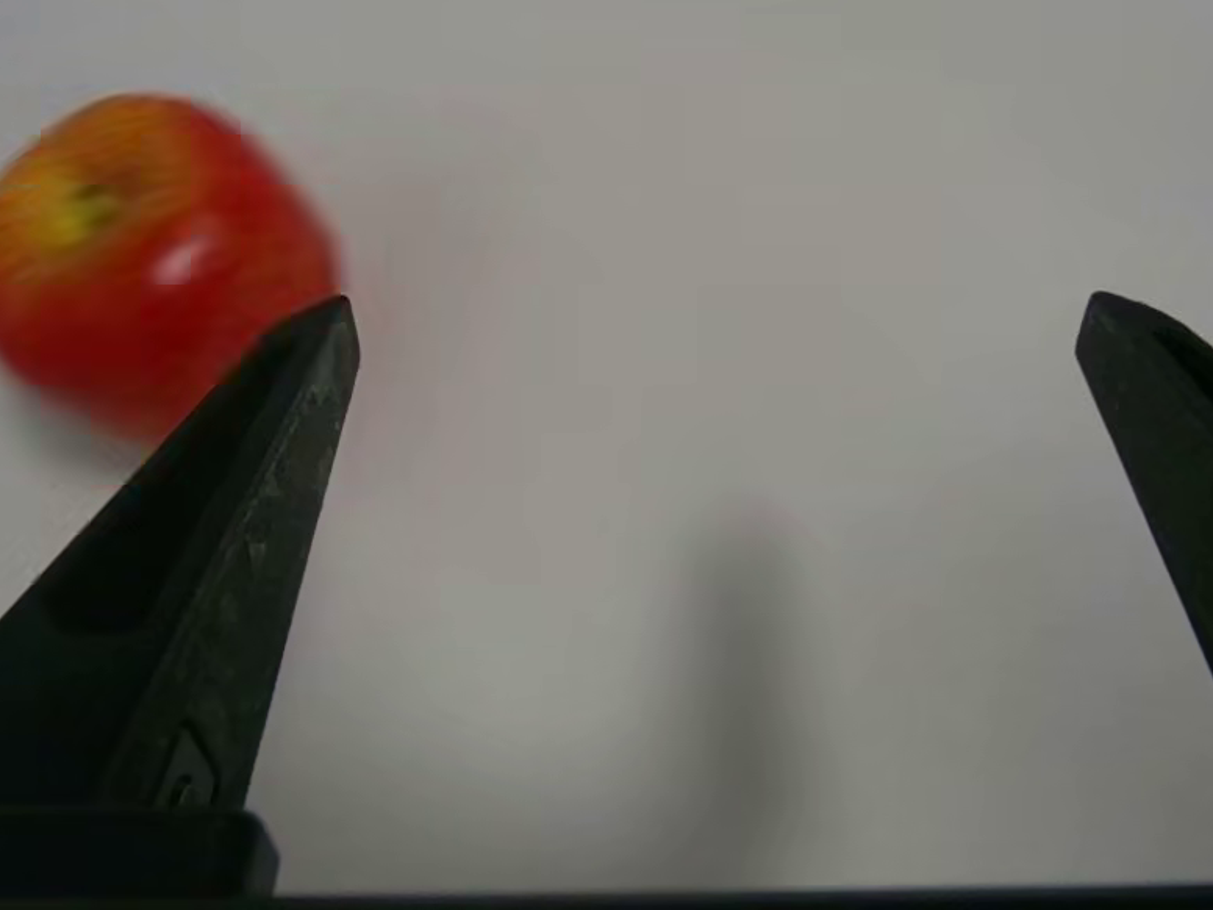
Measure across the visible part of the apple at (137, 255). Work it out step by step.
True span ~ 7.8 cm
Edges: (5, 365), (265, 150)
Span in the image = sqrt((265 - 5)**2 + (365 - 150)**2) = 337 px
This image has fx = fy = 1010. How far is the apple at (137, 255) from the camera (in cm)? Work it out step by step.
Distance = focal length * true span / span in the image = 1010 * 7.8 / 337 = 23.4 cm
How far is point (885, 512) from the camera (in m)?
0.241
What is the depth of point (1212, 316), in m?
0.243
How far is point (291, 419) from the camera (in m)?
0.100
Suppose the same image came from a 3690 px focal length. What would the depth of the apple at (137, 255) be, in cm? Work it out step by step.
Distance = focal length * true span / span in the image = 3690 * 7.8 / 337 = 85.4 cm
